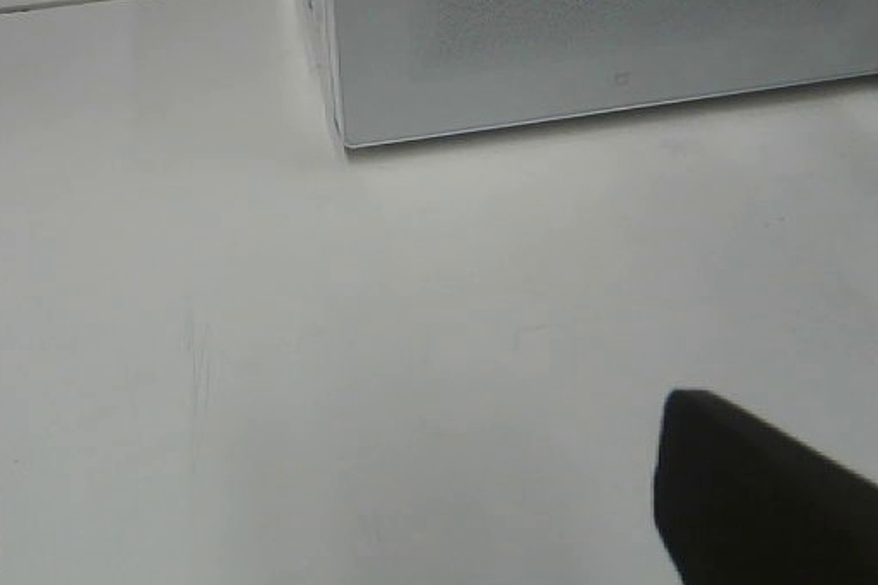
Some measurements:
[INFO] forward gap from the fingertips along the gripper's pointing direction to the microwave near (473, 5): 37.6 cm
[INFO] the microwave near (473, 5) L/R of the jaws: right
